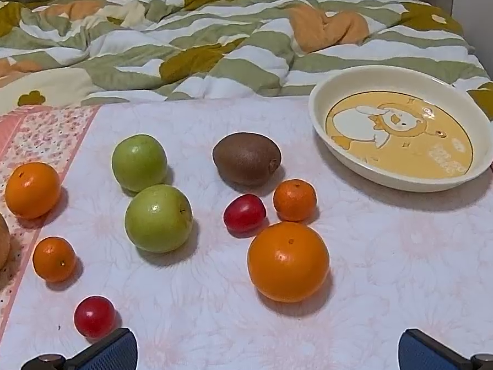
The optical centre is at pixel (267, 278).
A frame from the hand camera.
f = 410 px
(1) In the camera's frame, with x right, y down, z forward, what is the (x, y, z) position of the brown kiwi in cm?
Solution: (-1.4, -6.8, 35.2)
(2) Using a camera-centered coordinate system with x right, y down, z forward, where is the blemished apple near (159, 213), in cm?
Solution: (-7.9, -1.8, 30.2)
